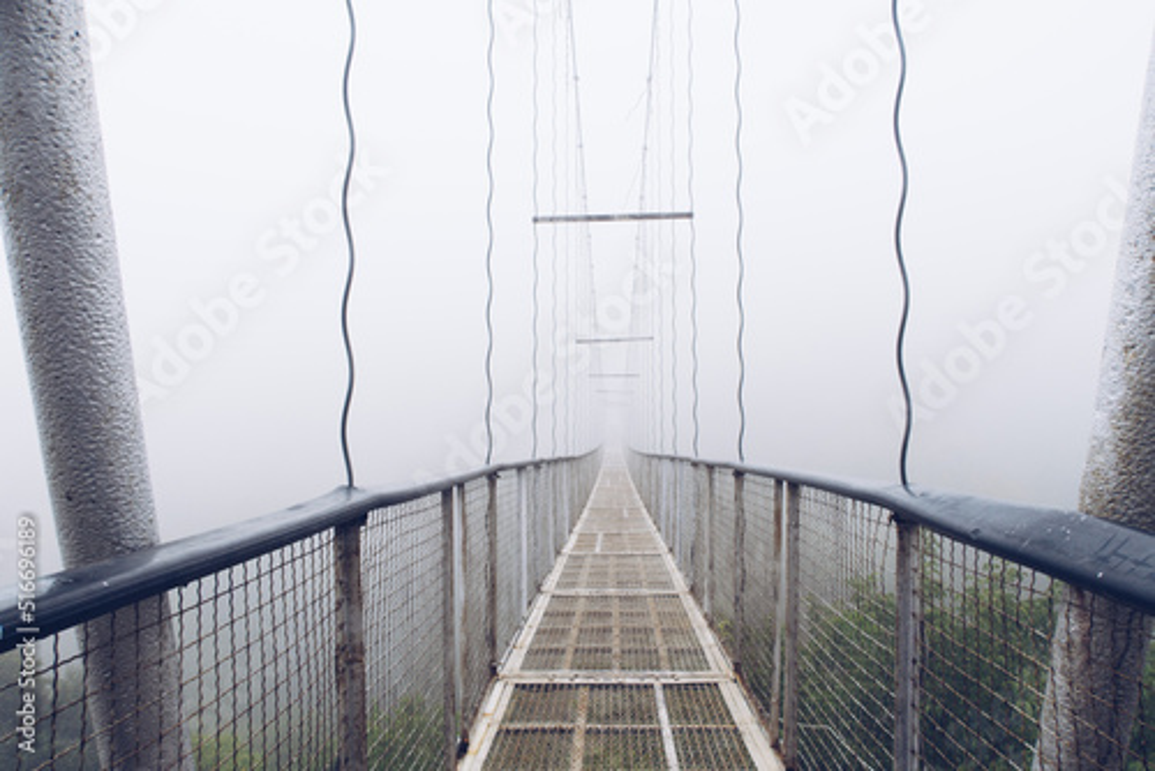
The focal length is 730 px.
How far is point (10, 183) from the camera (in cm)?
173.5
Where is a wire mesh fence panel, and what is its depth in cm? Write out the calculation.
Pixel: (761, 592)
Opposite edges: (761, 478), (763, 719)
Apparent size = sqrt((763 - 761)^2 + (719 - 478)^2) = 241 px
Real size: about 113.9 cm
Depth = focal length * real size / apparent size = 730 * 113.9 / 241 = 345.0 cm
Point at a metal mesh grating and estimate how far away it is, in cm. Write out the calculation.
Pixel: (615, 635)
Opposite edges: (532, 638), (696, 635)
Apparent size = sqrt((696 - 532)^2 + (638 - 635)^2) = 164 px
Real size: about 100.5 cm
Depth = focal length * real size / apparent size = 730 * 100.5 / 164 = 447.3 cm
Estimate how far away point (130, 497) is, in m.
1.843
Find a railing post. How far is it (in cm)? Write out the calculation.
Pixel: (777, 617)
Opposite edges: (775, 746), (779, 481)
Apparent size = sqrt((779 - 775)^2 + (746 - 481)^2) = 265 px
Real size: about 111.7 cm
Depth = focal length * real size / apparent size = 730 * 111.7 / 265 = 307.7 cm
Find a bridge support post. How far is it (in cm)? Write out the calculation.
Pixel: (740, 566)
Opposite edges: (740, 472), (740, 672)
Apparent size = 672 - 472 = 200 px
Real size: about 105.3 cm
Depth = focal length * real size / apparent size = 730 * 105.3 / 200 = 384.3 cm
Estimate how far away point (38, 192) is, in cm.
174.3
